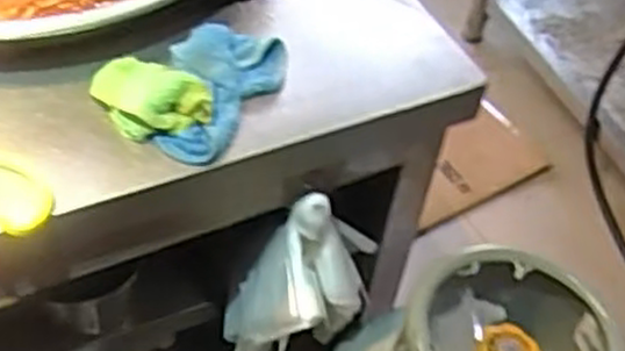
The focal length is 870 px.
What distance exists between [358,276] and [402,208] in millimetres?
94

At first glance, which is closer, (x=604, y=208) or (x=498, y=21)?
(x=604, y=208)

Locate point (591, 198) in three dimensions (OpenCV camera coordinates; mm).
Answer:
(561, 41, 1847)

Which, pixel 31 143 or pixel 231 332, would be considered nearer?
pixel 31 143

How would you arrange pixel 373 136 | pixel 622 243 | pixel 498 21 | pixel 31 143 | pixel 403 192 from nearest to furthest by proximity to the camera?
pixel 31 143 → pixel 373 136 → pixel 403 192 → pixel 622 243 → pixel 498 21

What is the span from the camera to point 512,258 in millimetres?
857

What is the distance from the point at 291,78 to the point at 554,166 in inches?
45.44

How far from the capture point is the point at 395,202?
3.131 ft

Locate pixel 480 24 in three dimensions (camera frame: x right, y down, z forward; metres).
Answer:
(0.399, -0.363, 2.111)

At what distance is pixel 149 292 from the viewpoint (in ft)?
3.276

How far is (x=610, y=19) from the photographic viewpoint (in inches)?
75.42

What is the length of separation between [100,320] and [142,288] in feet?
0.208

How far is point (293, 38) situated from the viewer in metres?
0.876

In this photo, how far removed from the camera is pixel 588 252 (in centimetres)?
179.3

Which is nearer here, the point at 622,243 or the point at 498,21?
the point at 622,243

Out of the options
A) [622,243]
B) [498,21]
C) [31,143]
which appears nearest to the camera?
[31,143]

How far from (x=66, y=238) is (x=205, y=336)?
2.124ft

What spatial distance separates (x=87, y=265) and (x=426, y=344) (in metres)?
0.300

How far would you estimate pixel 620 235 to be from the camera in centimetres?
177.6

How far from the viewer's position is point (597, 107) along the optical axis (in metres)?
1.808

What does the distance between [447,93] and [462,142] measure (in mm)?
932

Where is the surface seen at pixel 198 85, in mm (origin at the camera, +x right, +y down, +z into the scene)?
(-100, -78, 747)

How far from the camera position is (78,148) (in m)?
0.738
